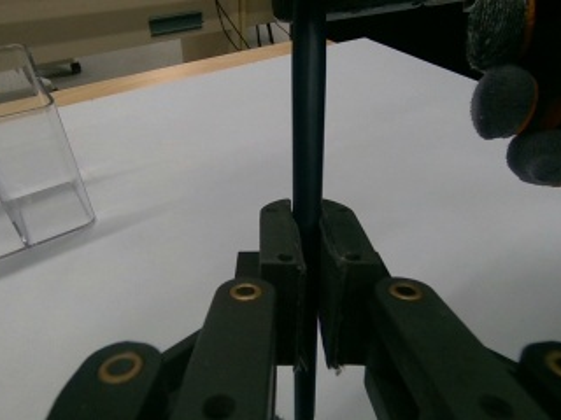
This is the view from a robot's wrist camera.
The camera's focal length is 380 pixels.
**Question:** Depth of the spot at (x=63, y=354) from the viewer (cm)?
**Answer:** 18.0 centimeters.

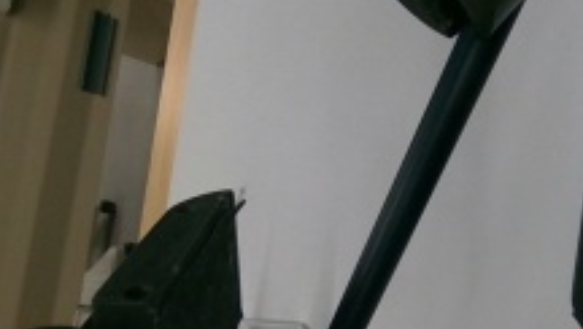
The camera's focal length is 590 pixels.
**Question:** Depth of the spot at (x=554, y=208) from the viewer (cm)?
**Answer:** 20.8 centimeters.

